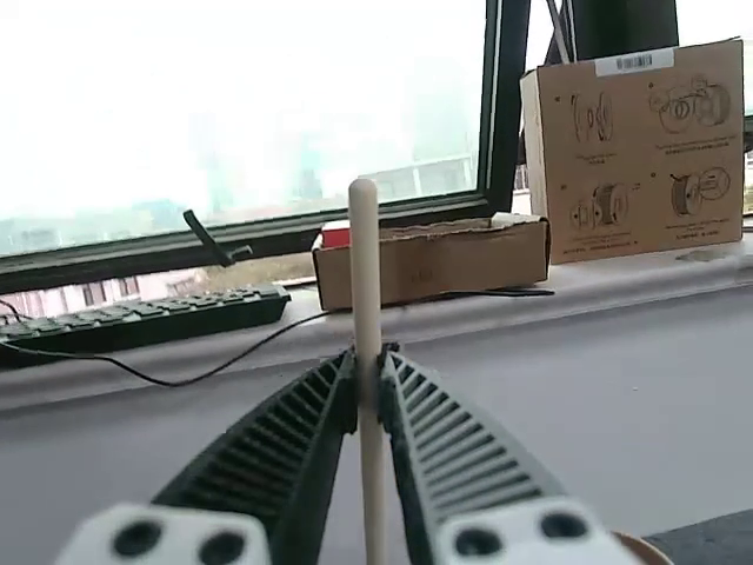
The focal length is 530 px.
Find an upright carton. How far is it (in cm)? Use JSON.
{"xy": [641, 146], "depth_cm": 48.3}
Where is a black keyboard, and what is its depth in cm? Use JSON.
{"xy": [141, 316], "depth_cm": 39.6}
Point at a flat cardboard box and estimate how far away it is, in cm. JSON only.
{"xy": [447, 263], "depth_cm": 41.1}
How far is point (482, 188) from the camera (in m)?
0.80
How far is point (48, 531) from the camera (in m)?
0.42
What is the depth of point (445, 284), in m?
0.41
